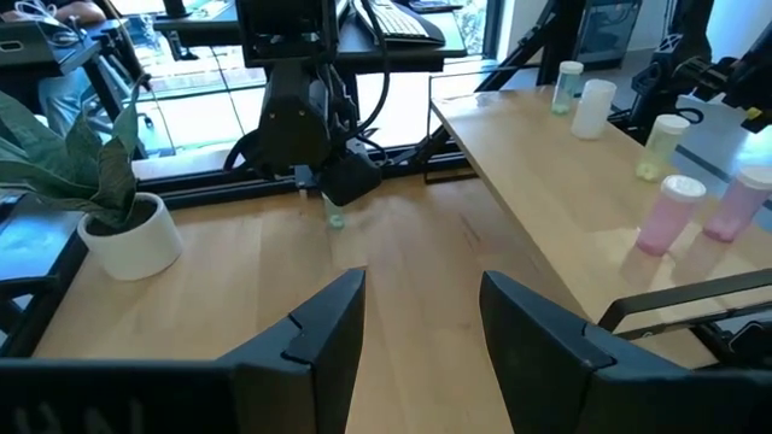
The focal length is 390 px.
1. Is the white cap near (684, 188) at a distance of more than 20 inches from the gripper's fingertips, in a straight line? Write 1 for yes and 0 for no.
0
2. From the camera's view, does the gripper sit left or right of the pale yellow bottle near (671, 125)?
left
3. down or up in the image to bring the gripper closer to the pale yellow bottle near (671, 125)?
up
